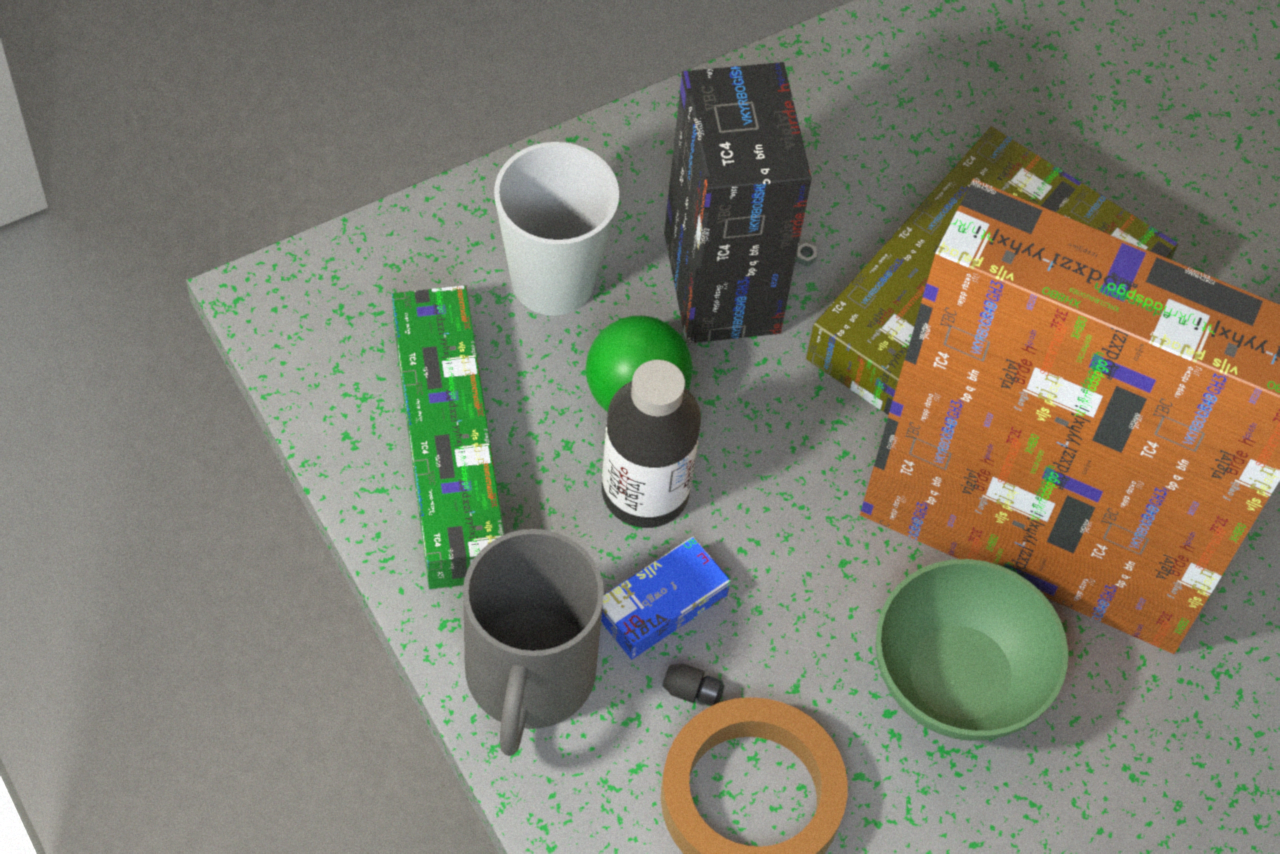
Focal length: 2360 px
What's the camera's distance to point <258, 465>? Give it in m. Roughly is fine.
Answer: Somewhere near 2.5 meters.
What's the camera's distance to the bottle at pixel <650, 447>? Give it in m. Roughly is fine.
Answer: Somewhere near 1.4 meters.
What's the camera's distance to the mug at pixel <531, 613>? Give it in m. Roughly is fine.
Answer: Somewhere near 1.4 meters.
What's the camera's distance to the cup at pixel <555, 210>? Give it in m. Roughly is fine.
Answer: Somewhere near 1.5 meters.
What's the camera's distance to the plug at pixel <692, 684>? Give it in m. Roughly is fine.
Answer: Somewhere near 1.4 meters.
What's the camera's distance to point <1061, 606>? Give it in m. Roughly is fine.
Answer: Somewhere near 1.4 meters.
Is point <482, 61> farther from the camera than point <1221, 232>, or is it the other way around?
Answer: Probably point <482, 61>.
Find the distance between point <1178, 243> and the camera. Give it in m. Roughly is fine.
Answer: 1.5 meters.
